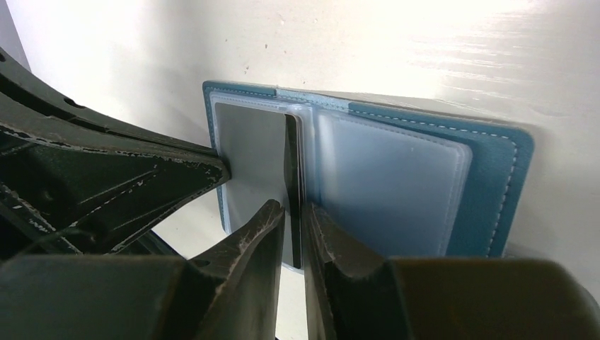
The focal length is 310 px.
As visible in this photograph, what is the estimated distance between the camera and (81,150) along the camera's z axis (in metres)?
0.130

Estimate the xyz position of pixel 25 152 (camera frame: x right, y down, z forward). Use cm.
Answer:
(-11.2, -0.7, 12.5)

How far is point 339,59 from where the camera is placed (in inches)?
4.62

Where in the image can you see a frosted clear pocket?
(389, 178)

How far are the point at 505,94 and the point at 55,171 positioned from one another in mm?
173

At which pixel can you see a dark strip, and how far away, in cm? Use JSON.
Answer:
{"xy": [291, 163], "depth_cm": 14.4}

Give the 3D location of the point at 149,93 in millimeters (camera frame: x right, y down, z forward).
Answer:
(-110, -56, 226)

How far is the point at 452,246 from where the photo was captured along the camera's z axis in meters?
0.109

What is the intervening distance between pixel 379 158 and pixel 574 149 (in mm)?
56

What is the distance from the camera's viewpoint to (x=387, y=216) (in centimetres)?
12.3

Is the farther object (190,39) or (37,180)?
(190,39)

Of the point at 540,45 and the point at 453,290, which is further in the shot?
the point at 540,45

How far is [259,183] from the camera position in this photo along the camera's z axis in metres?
0.166

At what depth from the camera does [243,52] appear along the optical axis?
0.149m

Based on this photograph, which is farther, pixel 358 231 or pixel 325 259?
pixel 358 231

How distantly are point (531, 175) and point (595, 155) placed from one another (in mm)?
15

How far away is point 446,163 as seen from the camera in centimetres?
10.1

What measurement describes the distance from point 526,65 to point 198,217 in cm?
22.8

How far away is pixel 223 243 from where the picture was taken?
0.091 metres
